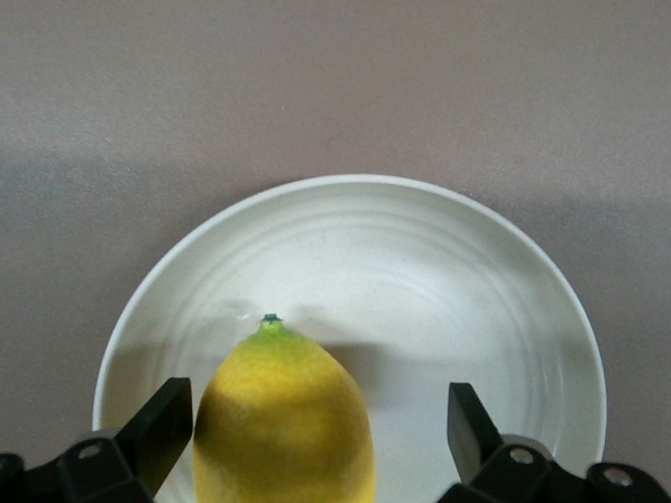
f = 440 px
1. how much left or right till im lined up with the lemon seen at column 283, row 436
Tell me briefly.
Probably 0.009 m to the left.
